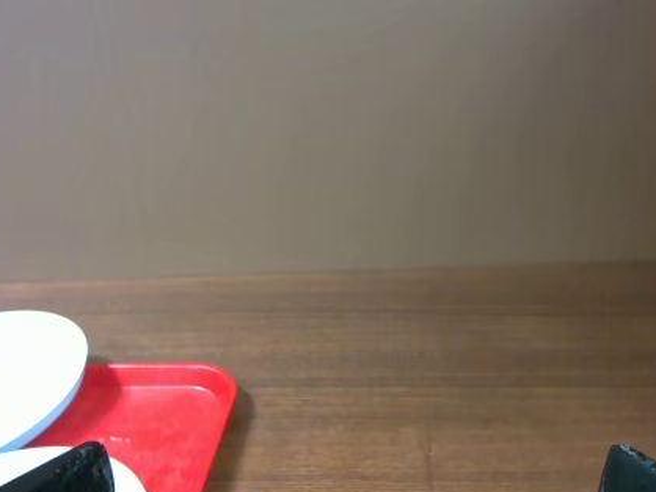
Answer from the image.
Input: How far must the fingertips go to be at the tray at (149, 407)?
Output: Something like 14 inches.
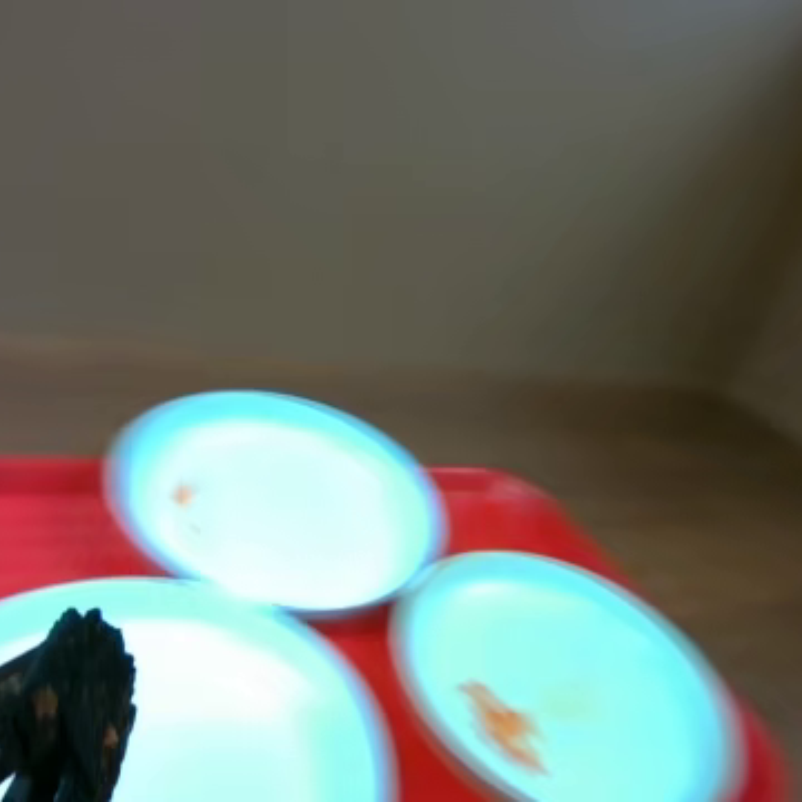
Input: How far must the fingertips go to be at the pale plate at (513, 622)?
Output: Something like 14 inches.
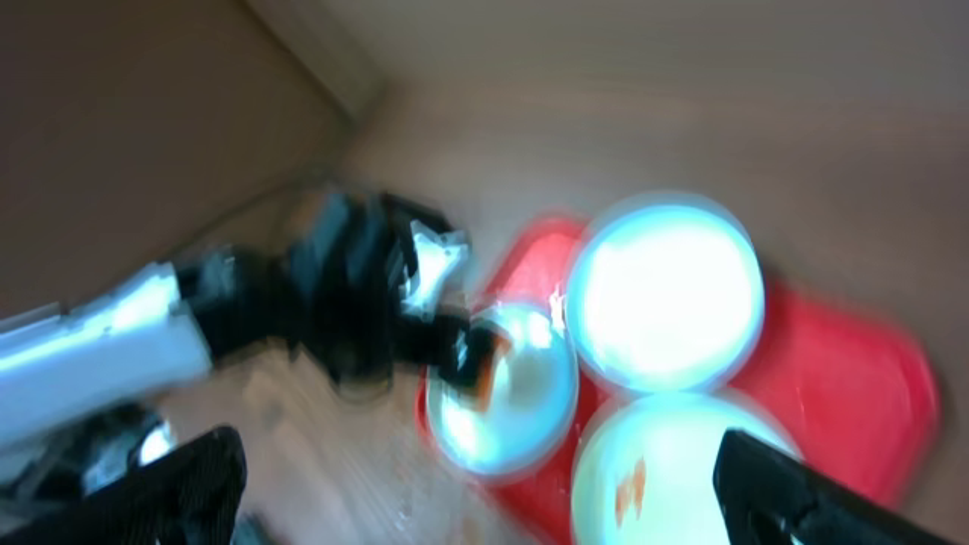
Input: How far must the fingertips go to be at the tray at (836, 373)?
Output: Something like 16 inches.
